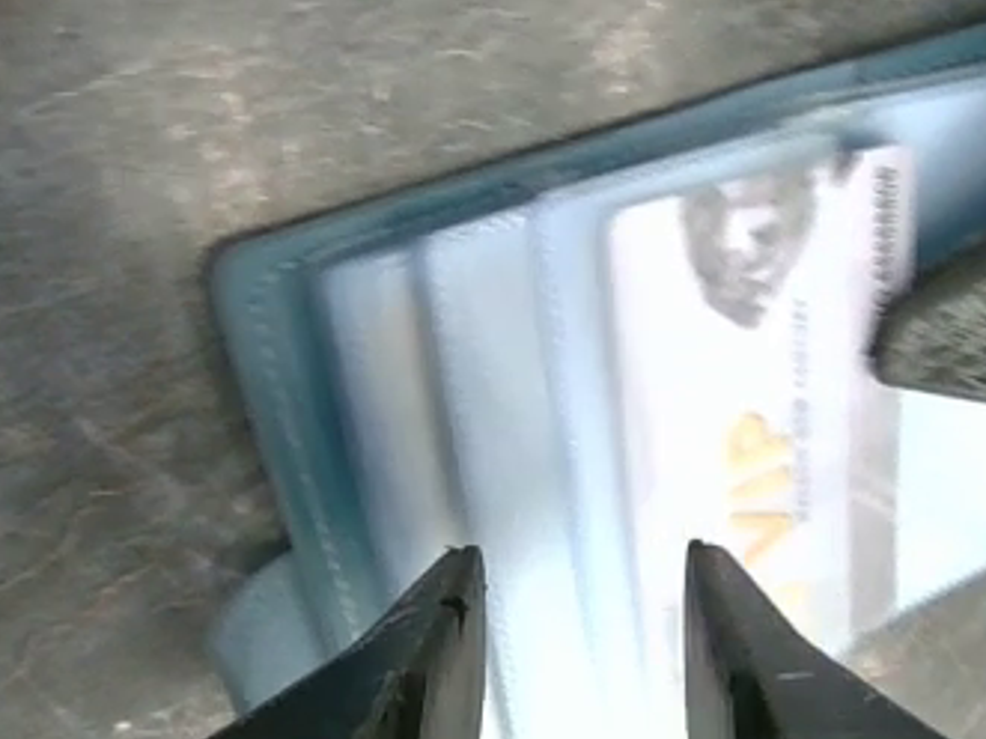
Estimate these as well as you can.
If I pad the canvas so the credit card @ (773, 412) ends up centred, which side needs no padding, right or left?
Answer:
Left
Sweeping sideways from the photo's centre, which direction gets you to the edge without ever passing the credit card @ (773, 412), left or right?
Answer:
Left
